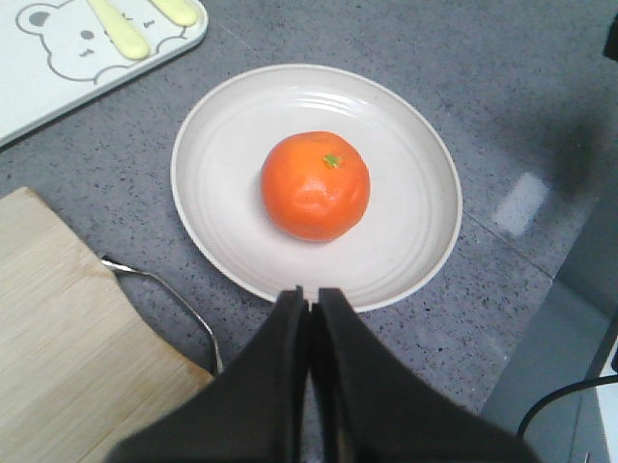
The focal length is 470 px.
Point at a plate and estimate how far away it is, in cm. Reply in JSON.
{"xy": [391, 253], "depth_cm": 32.9}
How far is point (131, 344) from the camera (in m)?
0.254
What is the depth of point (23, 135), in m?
0.324
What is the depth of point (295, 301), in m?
0.113
